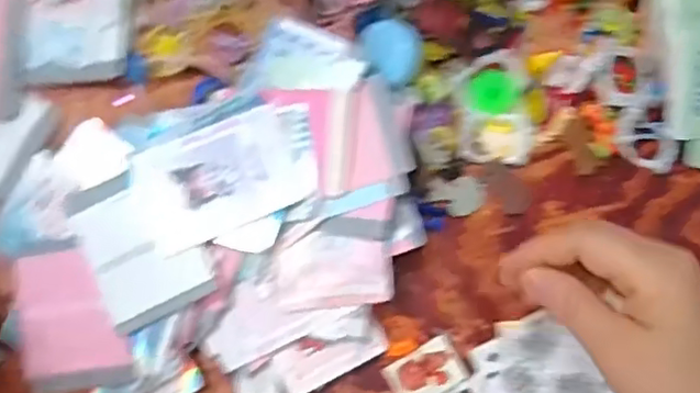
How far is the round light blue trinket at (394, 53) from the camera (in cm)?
41.2
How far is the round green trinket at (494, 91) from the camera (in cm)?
42.7
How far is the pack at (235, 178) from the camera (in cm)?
39.6
